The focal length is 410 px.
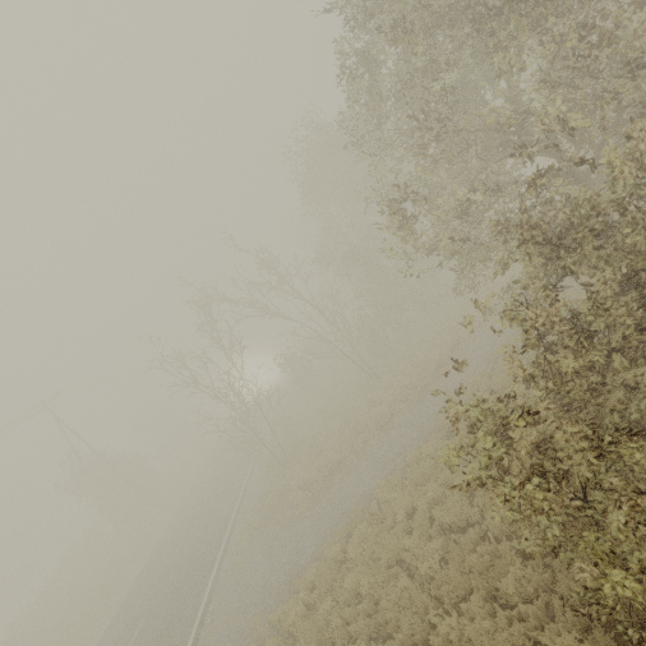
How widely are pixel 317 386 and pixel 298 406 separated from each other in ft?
9.94

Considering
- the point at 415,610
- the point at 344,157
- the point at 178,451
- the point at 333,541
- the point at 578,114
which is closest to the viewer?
the point at 578,114

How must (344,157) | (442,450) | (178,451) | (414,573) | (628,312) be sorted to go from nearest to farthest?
(442,450) → (628,312) → (414,573) → (344,157) → (178,451)

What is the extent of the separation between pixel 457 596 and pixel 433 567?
0.68 meters

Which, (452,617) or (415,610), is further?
(415,610)

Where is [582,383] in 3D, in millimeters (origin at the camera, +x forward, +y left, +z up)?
(6207, -4133, -978)

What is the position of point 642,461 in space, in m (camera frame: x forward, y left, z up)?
(4.74, -3.96, -1.72)

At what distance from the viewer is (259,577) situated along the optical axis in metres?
13.5

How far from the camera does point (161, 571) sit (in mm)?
19510

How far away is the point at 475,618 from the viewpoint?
7182 millimetres

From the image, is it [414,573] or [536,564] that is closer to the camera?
[536,564]

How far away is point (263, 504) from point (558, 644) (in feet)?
46.1

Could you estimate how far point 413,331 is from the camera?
2522 cm

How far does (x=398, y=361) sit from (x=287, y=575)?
12.4 m

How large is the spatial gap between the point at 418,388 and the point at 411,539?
9.06 metres

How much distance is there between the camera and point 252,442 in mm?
20933

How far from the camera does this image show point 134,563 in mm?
24614

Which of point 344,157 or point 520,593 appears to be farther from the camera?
point 344,157
